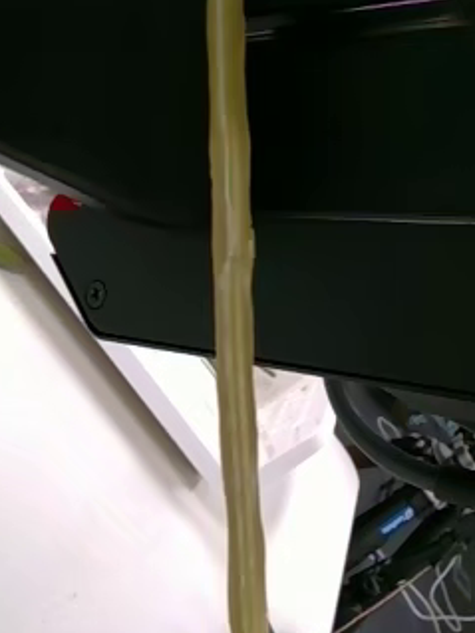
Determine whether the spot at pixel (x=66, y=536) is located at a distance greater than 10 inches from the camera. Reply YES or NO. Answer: YES
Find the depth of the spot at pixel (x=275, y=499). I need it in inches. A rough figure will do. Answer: ~31 inches
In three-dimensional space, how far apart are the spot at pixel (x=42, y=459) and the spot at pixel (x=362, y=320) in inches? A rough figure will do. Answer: ~18 inches
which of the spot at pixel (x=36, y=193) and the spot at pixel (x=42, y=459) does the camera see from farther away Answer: the spot at pixel (x=36, y=193)
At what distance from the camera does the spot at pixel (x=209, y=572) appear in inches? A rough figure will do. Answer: ~24 inches
